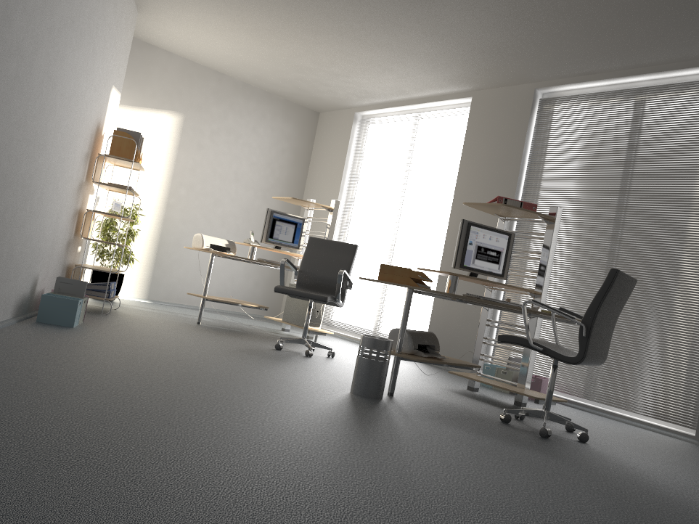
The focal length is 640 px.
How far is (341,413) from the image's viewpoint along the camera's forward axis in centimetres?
333

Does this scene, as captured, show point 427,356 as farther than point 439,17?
No

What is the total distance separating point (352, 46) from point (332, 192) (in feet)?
8.30

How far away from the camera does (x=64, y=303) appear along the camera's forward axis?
4.51m

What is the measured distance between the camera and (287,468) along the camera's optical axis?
221cm

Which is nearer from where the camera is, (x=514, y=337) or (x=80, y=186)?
(x=514, y=337)

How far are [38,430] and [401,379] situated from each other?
3.40 meters

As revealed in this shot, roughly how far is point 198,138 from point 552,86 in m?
4.25

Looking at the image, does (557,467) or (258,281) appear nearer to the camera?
(557,467)

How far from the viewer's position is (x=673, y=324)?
16.6ft

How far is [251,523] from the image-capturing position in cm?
167

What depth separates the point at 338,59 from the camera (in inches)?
269

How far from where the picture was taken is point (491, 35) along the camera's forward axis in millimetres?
5517

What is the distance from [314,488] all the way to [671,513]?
1544 mm

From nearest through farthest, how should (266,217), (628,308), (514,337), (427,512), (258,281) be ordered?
(427,512) → (514,337) → (628,308) → (266,217) → (258,281)

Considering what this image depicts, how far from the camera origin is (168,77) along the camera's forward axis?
25.3 ft

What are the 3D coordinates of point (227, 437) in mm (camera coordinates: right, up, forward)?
(-463, -669, 2446)

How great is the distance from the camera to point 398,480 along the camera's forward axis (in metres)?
2.31

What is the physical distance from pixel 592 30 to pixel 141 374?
420cm

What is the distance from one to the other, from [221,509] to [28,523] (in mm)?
480

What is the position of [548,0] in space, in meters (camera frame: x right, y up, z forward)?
(1.46, 1.92, 4.73)

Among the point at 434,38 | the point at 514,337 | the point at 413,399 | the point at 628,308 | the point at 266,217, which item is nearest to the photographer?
the point at 514,337

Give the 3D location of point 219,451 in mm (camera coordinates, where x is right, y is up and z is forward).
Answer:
(-456, -664, 2259)
